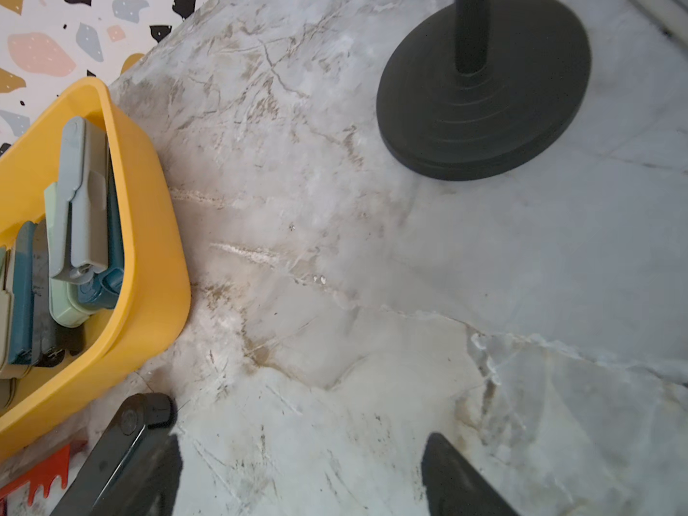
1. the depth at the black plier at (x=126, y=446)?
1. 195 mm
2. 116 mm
1. 195 mm
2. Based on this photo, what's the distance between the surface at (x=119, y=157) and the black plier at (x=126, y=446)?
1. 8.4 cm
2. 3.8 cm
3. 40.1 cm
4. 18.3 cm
4. 18.3 cm
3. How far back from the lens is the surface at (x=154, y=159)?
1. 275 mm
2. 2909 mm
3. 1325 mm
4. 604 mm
1. 275 mm
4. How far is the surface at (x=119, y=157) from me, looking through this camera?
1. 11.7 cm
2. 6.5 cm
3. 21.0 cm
3. 21.0 cm
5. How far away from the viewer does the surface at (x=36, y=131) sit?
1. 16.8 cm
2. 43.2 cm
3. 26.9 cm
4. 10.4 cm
3. 26.9 cm
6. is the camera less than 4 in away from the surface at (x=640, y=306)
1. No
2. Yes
1. No
